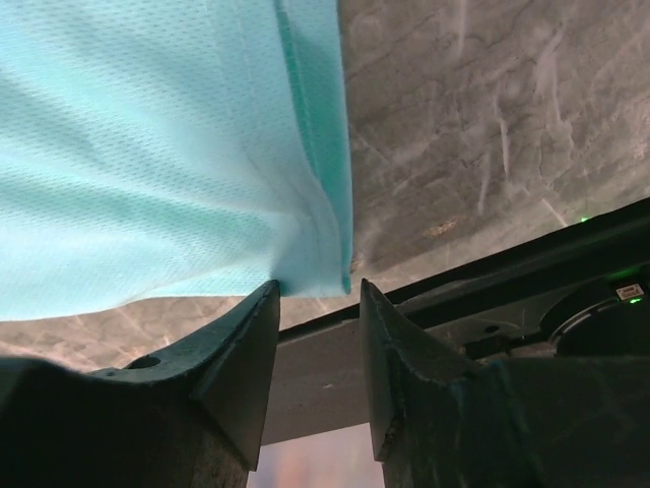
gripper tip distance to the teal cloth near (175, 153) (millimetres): 70
